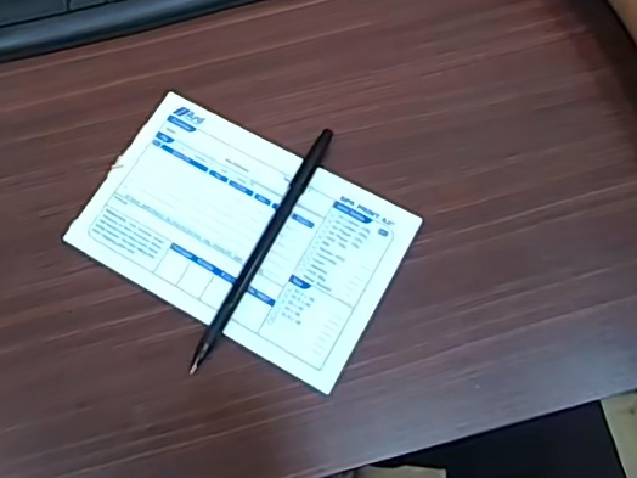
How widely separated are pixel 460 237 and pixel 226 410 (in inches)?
5.98

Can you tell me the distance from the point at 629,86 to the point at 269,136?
0.210 metres

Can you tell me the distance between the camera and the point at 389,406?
1.159 feet

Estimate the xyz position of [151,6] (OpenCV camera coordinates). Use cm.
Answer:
(-10.2, -14.2, 41.1)

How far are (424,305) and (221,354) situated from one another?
10.8 centimetres

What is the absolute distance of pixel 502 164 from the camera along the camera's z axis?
0.396 m

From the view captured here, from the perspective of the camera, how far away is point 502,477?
62.1 cm

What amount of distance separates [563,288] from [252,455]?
0.183 metres

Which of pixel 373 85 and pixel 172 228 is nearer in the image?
pixel 172 228

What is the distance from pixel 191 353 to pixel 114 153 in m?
0.124

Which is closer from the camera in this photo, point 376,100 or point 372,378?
point 372,378

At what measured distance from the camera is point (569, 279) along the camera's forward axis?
0.380 meters

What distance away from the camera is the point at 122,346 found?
35.1cm

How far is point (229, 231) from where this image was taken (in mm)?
372

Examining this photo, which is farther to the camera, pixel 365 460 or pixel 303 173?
pixel 303 173

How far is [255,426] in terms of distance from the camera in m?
0.343

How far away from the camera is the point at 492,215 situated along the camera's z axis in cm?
38.4

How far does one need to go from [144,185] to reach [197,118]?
2.02 inches

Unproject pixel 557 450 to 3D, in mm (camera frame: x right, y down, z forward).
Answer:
(196, 175, 605)

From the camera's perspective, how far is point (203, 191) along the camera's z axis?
0.380m

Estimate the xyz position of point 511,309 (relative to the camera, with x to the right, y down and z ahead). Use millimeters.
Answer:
(98, 36, 371)
